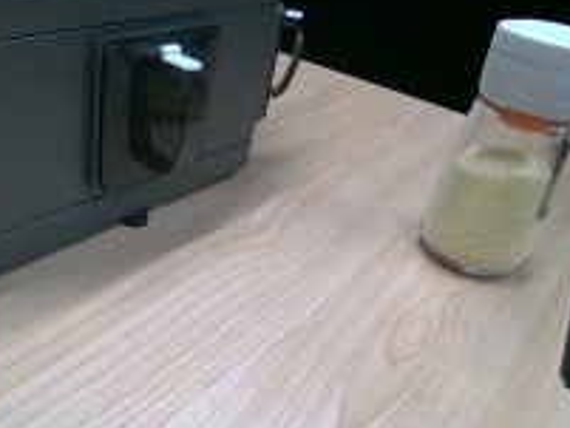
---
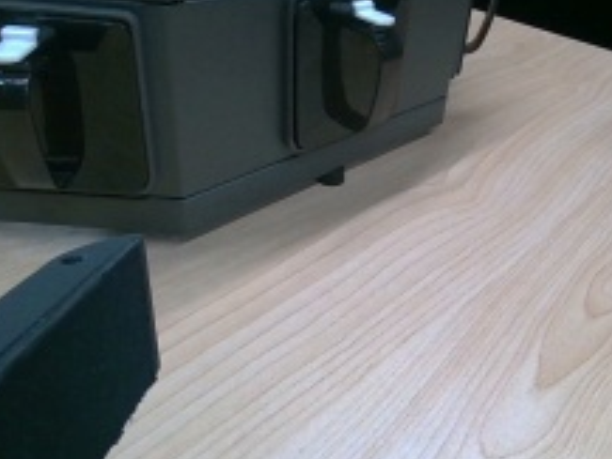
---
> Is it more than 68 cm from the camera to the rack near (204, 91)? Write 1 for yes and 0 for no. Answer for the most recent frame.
0
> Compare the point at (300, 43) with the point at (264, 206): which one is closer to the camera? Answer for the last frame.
the point at (300, 43)
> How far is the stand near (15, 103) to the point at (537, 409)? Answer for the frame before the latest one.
28.3 cm
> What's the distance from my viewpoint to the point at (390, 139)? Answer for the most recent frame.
41.3 cm
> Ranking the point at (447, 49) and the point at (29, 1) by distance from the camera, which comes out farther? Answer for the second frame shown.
the point at (447, 49)
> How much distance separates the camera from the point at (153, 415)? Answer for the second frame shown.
24.3 cm
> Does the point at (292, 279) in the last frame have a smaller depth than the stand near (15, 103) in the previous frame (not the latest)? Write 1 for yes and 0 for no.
0
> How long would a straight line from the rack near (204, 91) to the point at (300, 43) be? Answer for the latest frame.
5.5 cm
